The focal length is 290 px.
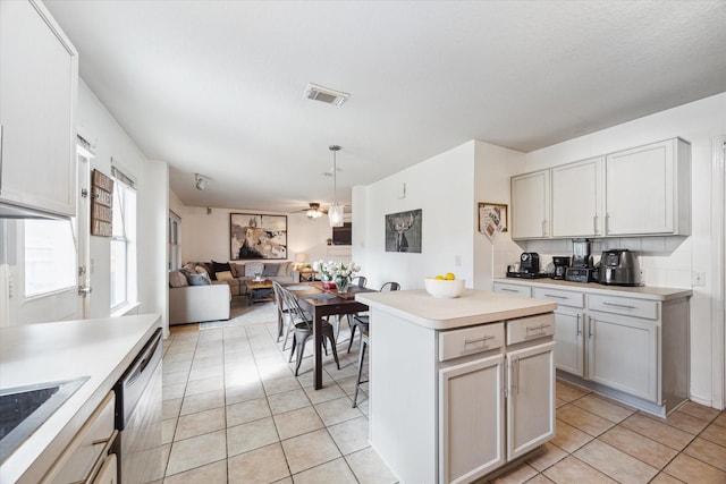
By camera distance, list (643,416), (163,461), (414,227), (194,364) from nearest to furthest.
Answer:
(163,461), (643,416), (194,364), (414,227)

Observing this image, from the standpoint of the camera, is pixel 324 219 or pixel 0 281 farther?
pixel 324 219

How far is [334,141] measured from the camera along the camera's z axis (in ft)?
10.5

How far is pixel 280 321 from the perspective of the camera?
153 inches

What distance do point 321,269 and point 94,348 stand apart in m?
2.38

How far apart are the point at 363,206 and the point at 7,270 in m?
4.58

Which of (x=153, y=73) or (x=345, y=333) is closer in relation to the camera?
(x=153, y=73)

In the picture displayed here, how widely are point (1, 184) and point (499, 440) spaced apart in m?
2.17

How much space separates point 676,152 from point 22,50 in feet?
12.1

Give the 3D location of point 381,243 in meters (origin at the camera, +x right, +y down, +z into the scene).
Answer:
(0.32, 0.02, 5.04)

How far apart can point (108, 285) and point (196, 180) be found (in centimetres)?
264

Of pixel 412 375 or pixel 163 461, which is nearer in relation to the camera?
pixel 412 375

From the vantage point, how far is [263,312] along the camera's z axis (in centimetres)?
560

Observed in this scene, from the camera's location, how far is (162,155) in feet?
12.1

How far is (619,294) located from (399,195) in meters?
2.86

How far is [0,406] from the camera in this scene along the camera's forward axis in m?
0.70

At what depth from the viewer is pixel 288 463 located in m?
1.69

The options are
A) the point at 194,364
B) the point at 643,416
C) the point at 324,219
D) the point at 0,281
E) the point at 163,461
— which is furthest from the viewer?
the point at 324,219

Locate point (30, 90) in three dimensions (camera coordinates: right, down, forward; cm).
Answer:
(-112, -51, 99)

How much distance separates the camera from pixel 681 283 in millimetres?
2396

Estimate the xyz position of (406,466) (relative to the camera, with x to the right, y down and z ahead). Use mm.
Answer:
(221, 1136, 1486)

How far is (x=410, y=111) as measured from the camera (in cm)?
250

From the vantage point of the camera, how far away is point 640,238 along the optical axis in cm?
264
